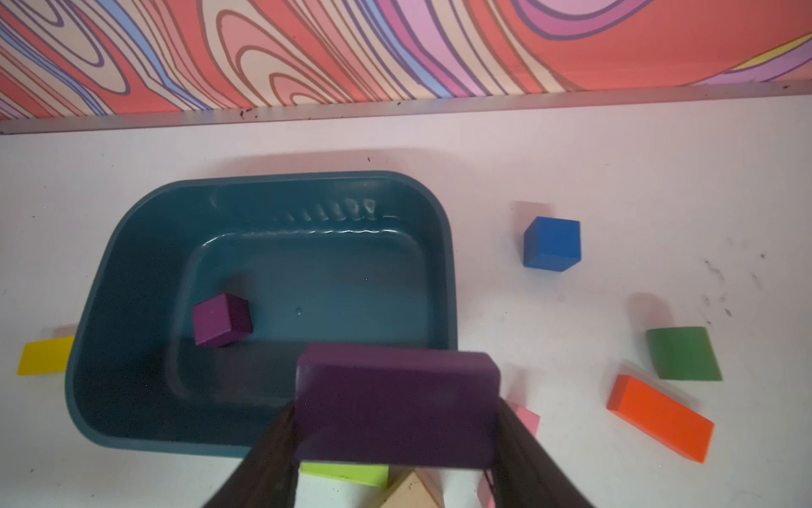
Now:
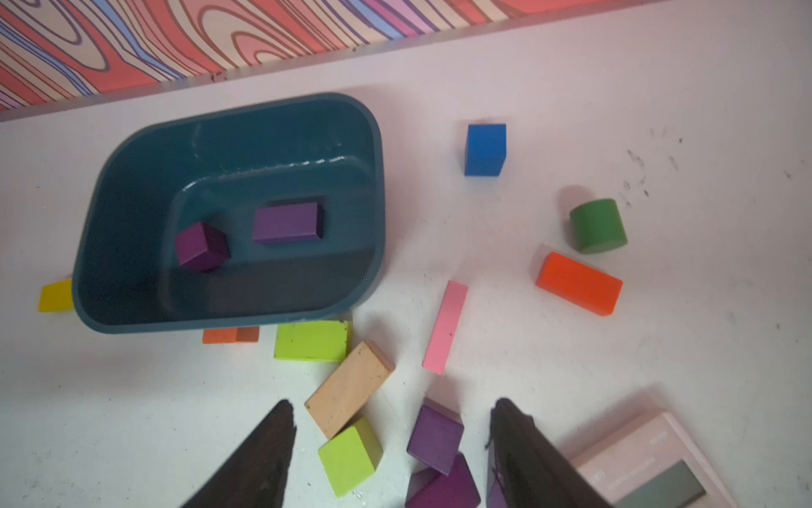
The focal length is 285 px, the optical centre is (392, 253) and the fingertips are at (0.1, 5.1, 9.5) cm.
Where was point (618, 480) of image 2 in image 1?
out of view
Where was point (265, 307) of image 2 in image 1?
[291, 401]
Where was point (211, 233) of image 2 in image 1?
[234, 305]
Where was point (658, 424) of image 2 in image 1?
out of view
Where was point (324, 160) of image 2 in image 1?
[368, 231]
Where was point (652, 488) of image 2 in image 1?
out of view
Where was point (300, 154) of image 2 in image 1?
[342, 222]
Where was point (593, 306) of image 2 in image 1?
[680, 448]
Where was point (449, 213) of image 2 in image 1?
[507, 309]
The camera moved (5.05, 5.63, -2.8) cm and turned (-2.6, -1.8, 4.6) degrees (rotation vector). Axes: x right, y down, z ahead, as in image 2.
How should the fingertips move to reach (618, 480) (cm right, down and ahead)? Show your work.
Match in image 1: out of view, so can't triangulate
Estimated depth: about 17.3 cm
Right of the camera: about 13.8 cm
Down from the camera: about 12.9 cm
From the fingertips = (right, down, depth) - fingertips = (13.8, 12.9, 17.3) - (0.1, 5.1, 9.5) = (13.7, 7.8, 7.8) cm
Between the fingers? no
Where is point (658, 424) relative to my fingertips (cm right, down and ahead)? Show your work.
Match in image 1: out of view, so can't triangulate
Estimated depth: about 17.6 cm
Right of the camera: about 16.5 cm
Down from the camera: about 9.9 cm
From the fingertips = (right, down, depth) - fingertips = (16.5, 9.9, 17.6) - (0.1, 5.1, 9.5) = (16.4, 4.8, 8.1) cm
Between the fingers? no
